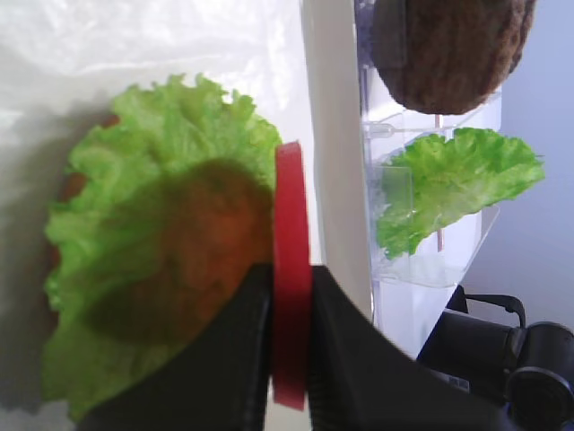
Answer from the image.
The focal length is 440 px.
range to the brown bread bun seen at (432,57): 24.6 cm
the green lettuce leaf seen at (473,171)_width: 6.0 cm
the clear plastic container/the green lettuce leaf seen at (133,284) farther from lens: the clear plastic container
